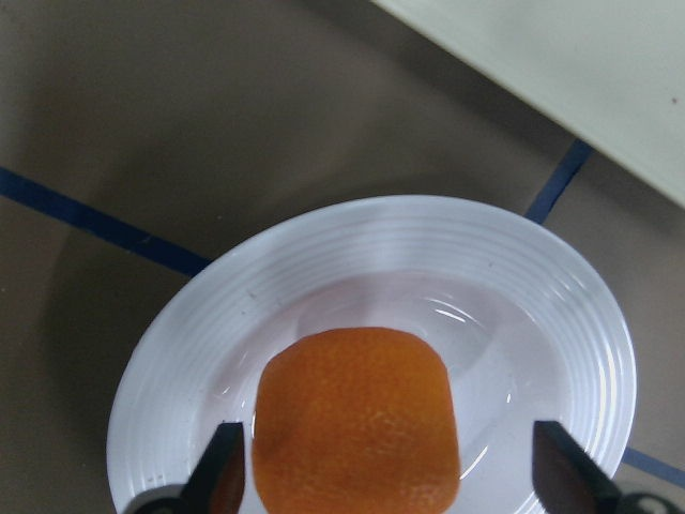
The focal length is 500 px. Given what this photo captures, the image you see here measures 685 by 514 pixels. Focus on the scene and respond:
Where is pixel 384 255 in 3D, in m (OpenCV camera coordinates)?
(0.014, -0.001, 0.180)

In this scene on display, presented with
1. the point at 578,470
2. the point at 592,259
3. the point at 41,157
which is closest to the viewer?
the point at 578,470

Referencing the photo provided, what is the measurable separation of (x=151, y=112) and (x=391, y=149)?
0.09m

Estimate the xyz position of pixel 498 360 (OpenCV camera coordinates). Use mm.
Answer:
(69, 46, 225)

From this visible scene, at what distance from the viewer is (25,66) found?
0.550 ft

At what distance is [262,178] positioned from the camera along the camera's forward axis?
19.3 centimetres

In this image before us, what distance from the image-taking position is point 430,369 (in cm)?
16.8

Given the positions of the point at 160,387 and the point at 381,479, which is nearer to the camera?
the point at 381,479

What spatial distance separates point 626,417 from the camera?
223 millimetres

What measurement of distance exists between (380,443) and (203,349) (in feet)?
0.24

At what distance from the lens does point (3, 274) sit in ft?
0.62

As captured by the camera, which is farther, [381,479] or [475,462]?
[475,462]

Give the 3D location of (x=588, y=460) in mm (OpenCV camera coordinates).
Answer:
(60, 50, 122)

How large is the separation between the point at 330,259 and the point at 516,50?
108 mm

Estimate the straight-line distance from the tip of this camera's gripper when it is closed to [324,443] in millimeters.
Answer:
20

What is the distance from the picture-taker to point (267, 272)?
173mm

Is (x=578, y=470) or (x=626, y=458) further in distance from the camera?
(x=626, y=458)

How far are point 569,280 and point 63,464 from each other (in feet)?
0.76

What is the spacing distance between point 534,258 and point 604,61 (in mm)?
85

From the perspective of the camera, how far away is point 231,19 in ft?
0.57

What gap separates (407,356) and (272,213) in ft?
0.26

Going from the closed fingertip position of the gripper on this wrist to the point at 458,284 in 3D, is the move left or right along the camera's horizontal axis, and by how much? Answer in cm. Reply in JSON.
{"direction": "right", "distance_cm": 3.2}

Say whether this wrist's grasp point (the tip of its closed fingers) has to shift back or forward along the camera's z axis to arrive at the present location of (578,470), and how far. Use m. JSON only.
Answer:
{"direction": "back", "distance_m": 0.043}

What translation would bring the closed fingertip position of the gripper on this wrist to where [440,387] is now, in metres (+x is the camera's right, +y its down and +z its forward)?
(0.019, -0.014, 0.007)

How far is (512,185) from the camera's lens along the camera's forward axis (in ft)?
0.69

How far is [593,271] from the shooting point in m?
0.20

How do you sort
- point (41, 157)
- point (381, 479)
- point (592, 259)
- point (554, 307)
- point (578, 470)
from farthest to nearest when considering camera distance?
point (592, 259) → point (554, 307) → point (41, 157) → point (381, 479) → point (578, 470)
